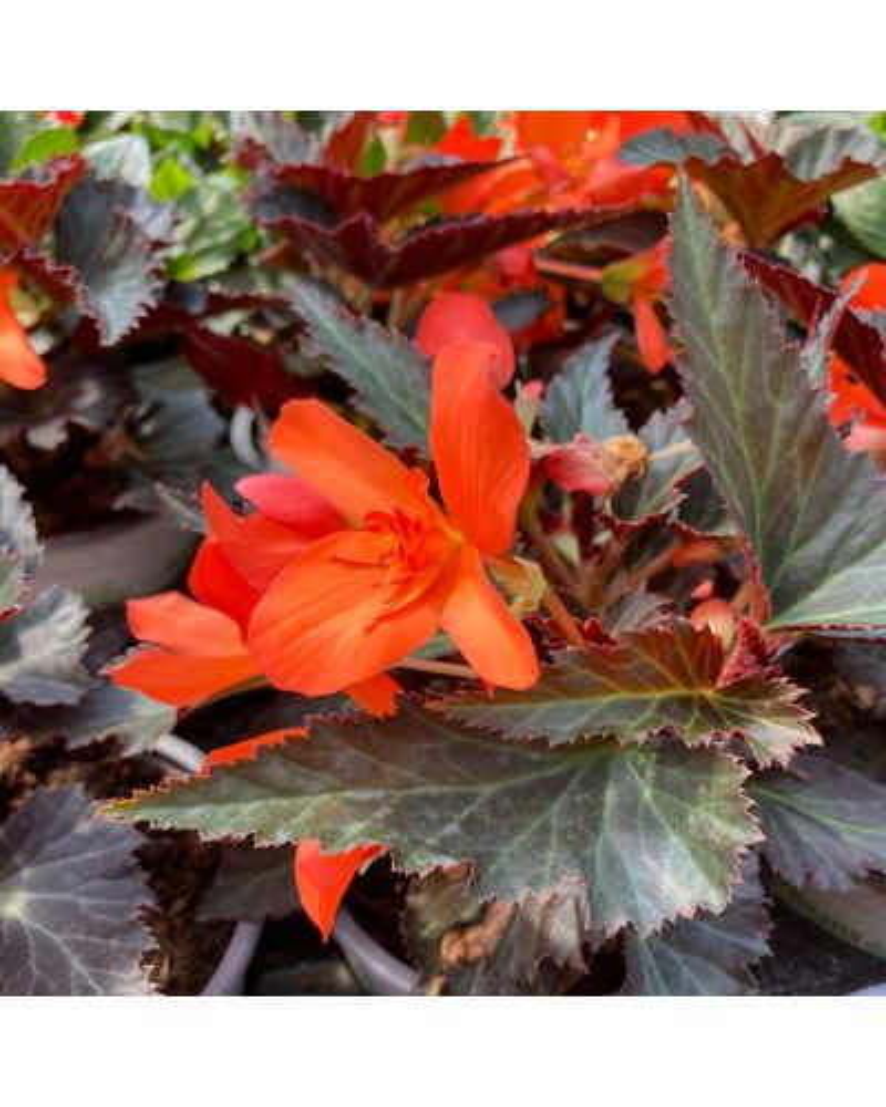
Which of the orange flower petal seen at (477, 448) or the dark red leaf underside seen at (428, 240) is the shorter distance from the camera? the orange flower petal
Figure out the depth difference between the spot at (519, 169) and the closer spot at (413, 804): 0.230 metres
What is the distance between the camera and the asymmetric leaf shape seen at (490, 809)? 0.334 metres
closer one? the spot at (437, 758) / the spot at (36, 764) the spot at (437, 758)
